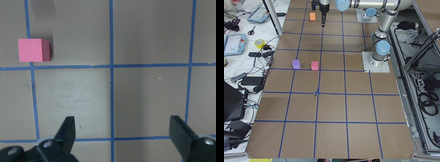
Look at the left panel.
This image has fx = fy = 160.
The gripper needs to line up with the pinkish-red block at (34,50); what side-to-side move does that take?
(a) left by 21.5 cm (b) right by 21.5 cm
(a) left by 21.5 cm

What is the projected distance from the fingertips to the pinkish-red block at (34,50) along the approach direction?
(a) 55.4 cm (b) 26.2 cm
(b) 26.2 cm

